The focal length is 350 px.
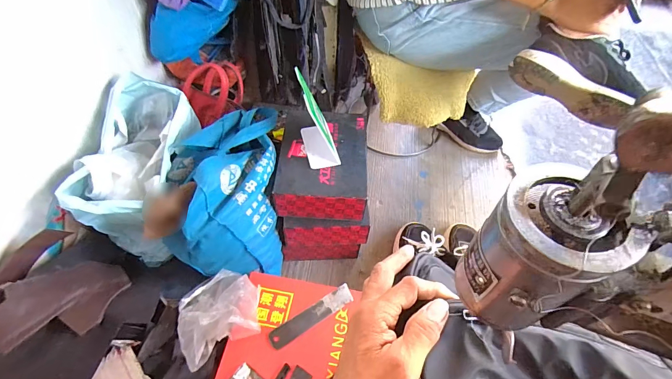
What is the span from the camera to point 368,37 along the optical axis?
71.5cm

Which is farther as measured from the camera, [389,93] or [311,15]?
[389,93]

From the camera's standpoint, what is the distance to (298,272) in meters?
0.749

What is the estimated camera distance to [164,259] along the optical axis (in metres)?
0.673

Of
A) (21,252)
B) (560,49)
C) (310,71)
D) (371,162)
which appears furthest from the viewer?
(371,162)

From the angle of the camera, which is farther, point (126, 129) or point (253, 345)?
point (126, 129)

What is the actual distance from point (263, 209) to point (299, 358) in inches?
9.87

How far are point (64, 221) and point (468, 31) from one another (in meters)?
0.786

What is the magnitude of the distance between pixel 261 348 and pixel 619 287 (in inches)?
19.81

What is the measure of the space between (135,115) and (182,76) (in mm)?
181

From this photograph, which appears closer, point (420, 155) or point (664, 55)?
point (420, 155)

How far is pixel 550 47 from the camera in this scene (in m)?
0.569

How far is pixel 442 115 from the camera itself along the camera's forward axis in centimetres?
80.5

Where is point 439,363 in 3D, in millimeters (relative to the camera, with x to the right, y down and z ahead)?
(80, 135, 271)

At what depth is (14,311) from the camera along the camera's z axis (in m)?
0.456

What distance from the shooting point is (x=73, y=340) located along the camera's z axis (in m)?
0.471

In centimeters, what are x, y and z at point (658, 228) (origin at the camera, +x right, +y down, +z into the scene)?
(14.2, 1.7, 15.3)

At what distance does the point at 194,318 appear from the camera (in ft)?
1.721

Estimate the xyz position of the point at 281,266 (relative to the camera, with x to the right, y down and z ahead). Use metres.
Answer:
(-0.113, 0.159, 0.723)

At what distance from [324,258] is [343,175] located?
23.0 cm

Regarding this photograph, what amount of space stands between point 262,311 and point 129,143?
40.2cm

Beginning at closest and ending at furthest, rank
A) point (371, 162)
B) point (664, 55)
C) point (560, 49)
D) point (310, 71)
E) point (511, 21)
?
point (560, 49), point (511, 21), point (310, 71), point (371, 162), point (664, 55)

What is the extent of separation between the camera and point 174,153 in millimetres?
638
